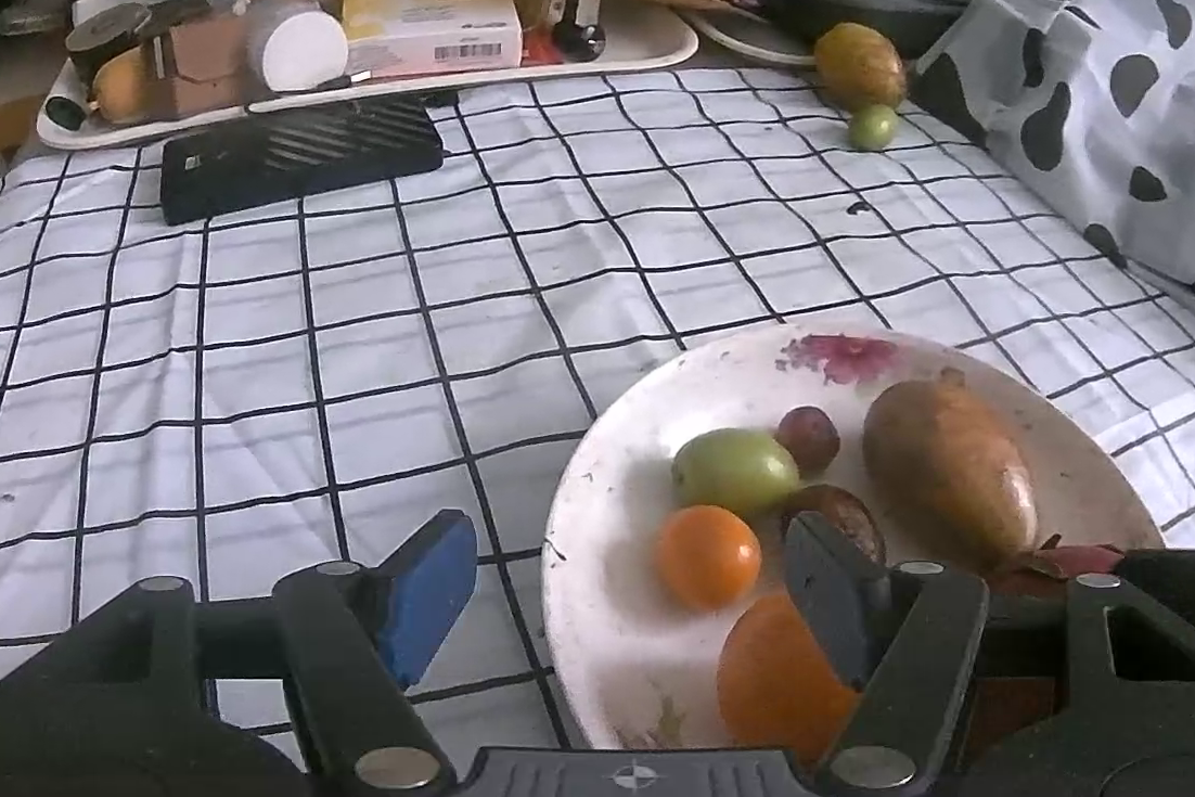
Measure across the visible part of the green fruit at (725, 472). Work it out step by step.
Physical span ≈ 3.8 cm
Edge pixels: (672, 472), (798, 472)
Span in pixels = 798 - 672 = 126 px
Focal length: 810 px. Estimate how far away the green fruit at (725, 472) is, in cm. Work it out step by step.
Distance = focal length * physical span / span in pixels = 810 * 3.8 / 126 = 24.4 cm
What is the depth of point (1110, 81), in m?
0.437
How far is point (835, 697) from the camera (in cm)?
16.3
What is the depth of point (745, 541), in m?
0.219
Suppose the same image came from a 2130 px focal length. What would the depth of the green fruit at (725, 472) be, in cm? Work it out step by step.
Distance = focal length * physical span / span in pixels = 2130 * 3.8 / 126 = 64.2 cm
